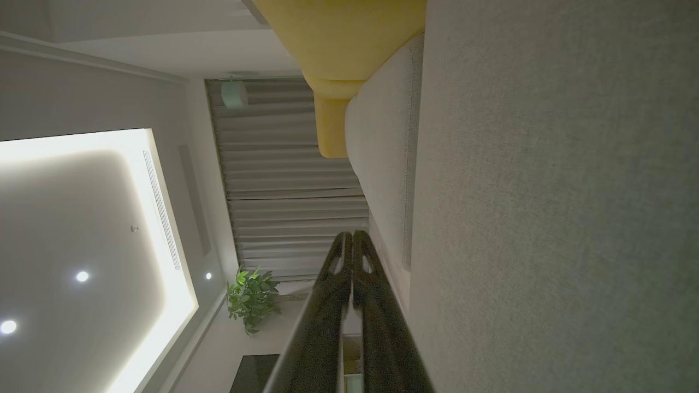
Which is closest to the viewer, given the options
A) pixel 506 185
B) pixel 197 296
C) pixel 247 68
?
pixel 506 185

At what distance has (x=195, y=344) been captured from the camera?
3.172 meters

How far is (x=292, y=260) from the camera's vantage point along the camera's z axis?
4.207 meters

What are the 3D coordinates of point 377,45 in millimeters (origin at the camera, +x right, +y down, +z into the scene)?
(73, -452, 698)

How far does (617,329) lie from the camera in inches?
4.38

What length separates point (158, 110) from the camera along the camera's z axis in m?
2.813

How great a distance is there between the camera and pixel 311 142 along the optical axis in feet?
11.821

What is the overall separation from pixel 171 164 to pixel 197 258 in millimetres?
1281

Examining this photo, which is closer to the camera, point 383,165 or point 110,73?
point 383,165

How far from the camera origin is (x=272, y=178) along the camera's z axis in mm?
3757

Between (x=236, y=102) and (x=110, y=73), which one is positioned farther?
(x=236, y=102)

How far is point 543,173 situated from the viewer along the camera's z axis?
0.148 meters

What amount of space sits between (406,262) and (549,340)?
1.807 feet

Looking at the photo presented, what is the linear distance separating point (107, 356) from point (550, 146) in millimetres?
3214

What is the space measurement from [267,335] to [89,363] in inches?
66.21

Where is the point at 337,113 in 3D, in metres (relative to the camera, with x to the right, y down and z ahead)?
(-0.129, -1.067, 2.731)

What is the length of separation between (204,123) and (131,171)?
1252 mm

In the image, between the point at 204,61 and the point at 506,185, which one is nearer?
the point at 506,185

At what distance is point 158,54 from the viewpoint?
6.471ft

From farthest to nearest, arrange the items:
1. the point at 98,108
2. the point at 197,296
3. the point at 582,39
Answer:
1. the point at 197,296
2. the point at 98,108
3. the point at 582,39

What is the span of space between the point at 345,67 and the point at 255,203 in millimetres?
3141

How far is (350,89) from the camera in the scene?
1.626 metres

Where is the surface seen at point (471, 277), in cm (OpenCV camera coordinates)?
(10.3, 5.0, 22.7)
